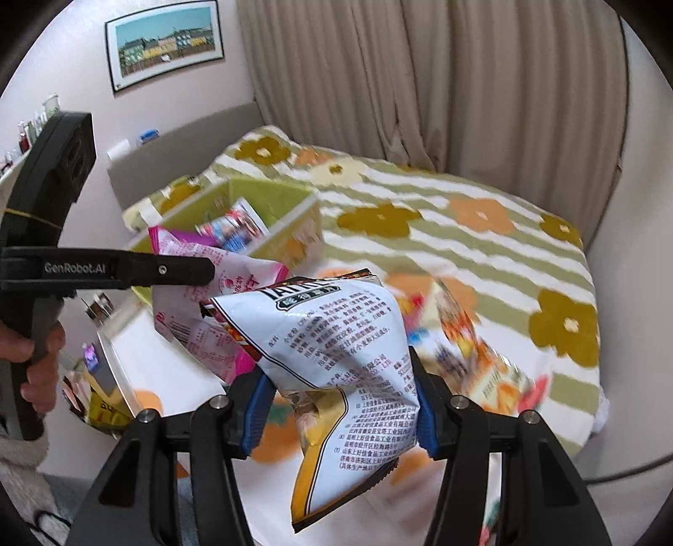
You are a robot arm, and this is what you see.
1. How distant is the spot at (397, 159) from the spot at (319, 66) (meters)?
0.757 m.
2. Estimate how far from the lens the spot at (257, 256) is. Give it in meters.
0.324 m.
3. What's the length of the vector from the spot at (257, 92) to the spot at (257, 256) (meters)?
1.669 m.
